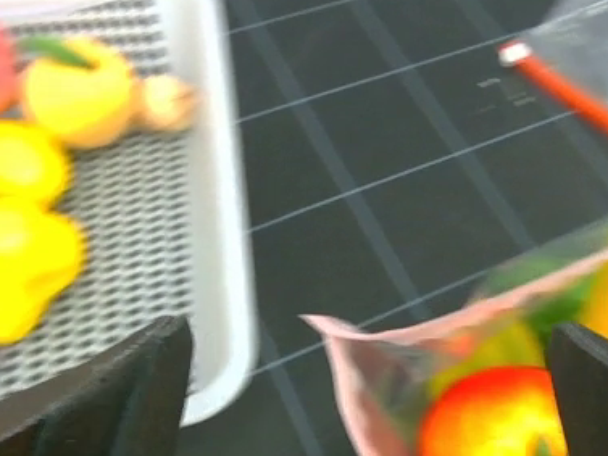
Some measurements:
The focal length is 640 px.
| the surface at column 121, row 184 range from camera | 51.4 cm |
| distance the surface at column 505, row 252 to the surface at column 121, row 184 | 30.2 cm |
| the surface at column 445, row 179/the surface at column 216, row 445 farther from lens | the surface at column 445, row 179 |
| the surface at column 452, row 28/the surface at column 505, row 252 closer to camera | the surface at column 505, row 252 |
| depth of the surface at column 336, row 426 | 40.6 cm |
| Euclidean distance the surface at column 452, row 28 to the surface at column 445, row 179 | 18.7 cm |
| point-to-point distance the surface at column 224, row 421–the surface at column 216, row 445 | 1.6 cm |
| lens-to-surface at column 224, row 421 distance | 41.2 cm |
